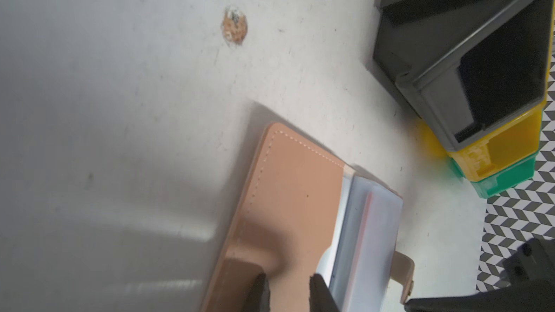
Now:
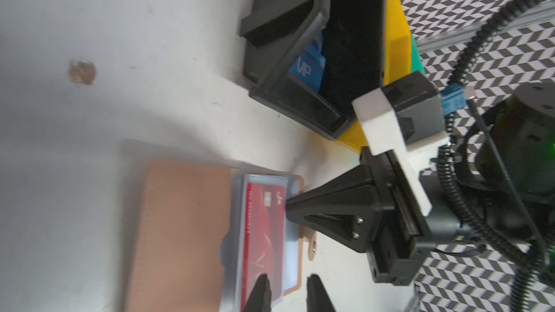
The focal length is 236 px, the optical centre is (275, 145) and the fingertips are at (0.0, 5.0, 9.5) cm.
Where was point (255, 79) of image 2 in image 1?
[403, 63]
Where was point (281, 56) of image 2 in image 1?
[460, 34]
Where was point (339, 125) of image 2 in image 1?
[469, 134]
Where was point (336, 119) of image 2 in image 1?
[468, 124]
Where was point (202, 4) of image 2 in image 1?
out of view
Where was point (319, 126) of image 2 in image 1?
[446, 131]
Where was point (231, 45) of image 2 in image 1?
[367, 19]
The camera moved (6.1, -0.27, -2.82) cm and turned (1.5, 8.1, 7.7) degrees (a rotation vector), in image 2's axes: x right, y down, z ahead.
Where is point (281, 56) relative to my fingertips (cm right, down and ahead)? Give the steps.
Match in image 1: (460, 34)
Lens distortion: small
Corrected for the turn = (460, 34) rotated by (-1.5, -8.1, -7.7) degrees = (396, 31)
Shift in x = 396 - 281 = 115 px
Pixels from centre = 396 - 275 = 121 px
Depth = (focal length * move right - pixels from centre * move ahead) / shift = (236 * 6.1 - 121 * (-2.82)) / 115 = (1439.6 - (-341.22)) / 115 = 1780.82 / 115 = 15.5 cm
Right of the camera: about 0.4 cm
Down from the camera: about -5.5 cm
From the fingertips = (right, down, depth) - fingertips = (0.4, -5.5, 15.5) - (0.0, 5.0, 9.5) = (0.4, -10.5, 6.0) cm
Would the fingertips close on that exact spot? no
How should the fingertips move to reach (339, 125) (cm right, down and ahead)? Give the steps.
Match in image 1: (469, 134)
Lens distortion: small
Corrected for the turn = (469, 134) rotated by (-1.5, -8.1, -7.7) degrees = (416, 120)
Shift in x = 416 - 339 = 77 px
Pixels from centre = 416 - 275 = 141 px
Depth = (focal length * move right - pixels from centre * move ahead) / shift = (236 * 6.1 - 141 * (-2.82)) / 77 = (1439.6 - (-397.62)) / 77 = 1837.22 / 77 = 23.9 cm
Right of the camera = (x - centre x) * depth / focal length = (339 - 275) * 23.9 / 236 = 6.5 cm
Down from the camera = (y - centre y) * depth / focal length = (125 - 145) * 23.9 / 236 = -2.0 cm
From the fingertips = (right, down, depth) - fingertips = (6.5, -2.0, 23.9) - (0.0, 5.0, 9.5) = (6.5, -7.0, 14.4) cm
Would the fingertips close on that exact spot? no
